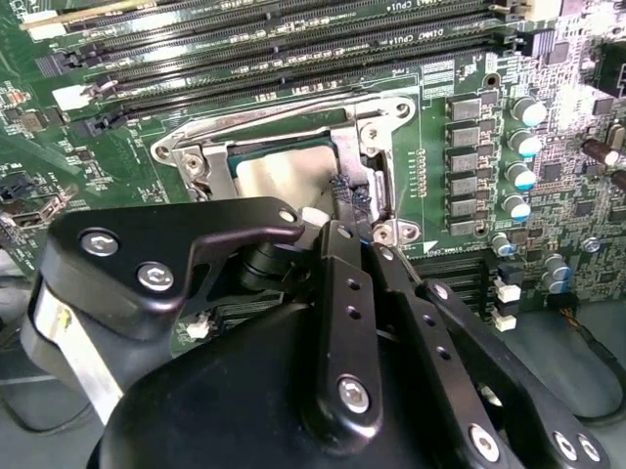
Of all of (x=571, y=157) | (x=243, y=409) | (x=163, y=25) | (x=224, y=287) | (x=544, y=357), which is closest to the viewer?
(x=243, y=409)

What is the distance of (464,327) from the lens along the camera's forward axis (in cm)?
10.4

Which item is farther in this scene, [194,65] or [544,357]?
[544,357]

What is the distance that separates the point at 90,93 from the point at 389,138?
0.104m

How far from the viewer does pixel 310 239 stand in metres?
0.120

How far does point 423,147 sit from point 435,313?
0.250 feet

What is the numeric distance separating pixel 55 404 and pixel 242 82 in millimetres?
204

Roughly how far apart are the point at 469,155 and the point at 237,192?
91 millimetres

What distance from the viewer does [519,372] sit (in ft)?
0.312

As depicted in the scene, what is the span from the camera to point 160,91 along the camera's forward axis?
137 millimetres

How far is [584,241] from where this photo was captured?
175 millimetres

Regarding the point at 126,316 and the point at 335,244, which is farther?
the point at 335,244

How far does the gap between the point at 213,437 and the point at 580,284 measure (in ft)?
0.659

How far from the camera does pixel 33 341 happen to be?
0.079 meters

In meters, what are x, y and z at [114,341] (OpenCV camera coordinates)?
(-0.035, 0.019, 0.069)

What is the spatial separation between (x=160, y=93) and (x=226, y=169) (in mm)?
35

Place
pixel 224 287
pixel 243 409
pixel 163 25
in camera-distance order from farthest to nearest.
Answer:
1. pixel 163 25
2. pixel 224 287
3. pixel 243 409

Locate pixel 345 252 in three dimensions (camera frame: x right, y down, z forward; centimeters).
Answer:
(1.0, 0.6, 11.1)

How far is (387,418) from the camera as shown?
0.228 ft

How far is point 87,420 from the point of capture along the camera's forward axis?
20.1cm

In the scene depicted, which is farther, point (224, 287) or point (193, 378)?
point (224, 287)

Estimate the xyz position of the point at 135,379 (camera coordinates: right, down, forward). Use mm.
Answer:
(-30, 25, 65)

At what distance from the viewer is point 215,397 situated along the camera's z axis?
0.060 m
